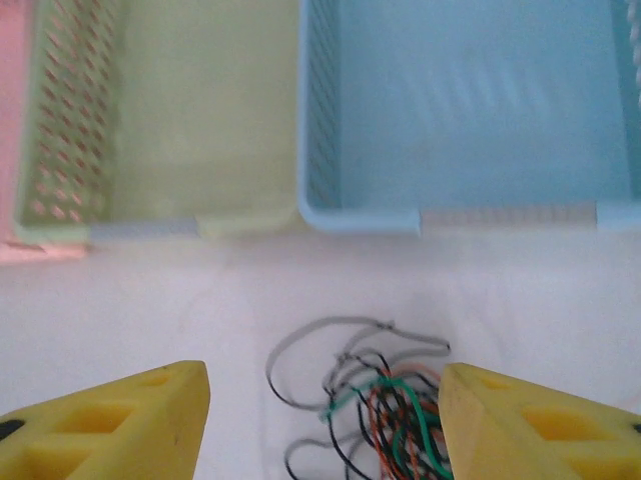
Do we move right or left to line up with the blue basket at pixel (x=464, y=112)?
right
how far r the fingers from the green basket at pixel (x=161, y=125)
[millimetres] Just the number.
321
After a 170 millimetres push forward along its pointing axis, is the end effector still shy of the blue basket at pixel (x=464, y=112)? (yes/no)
yes
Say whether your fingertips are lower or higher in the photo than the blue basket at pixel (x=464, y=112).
lower
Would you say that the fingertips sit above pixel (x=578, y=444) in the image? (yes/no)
yes
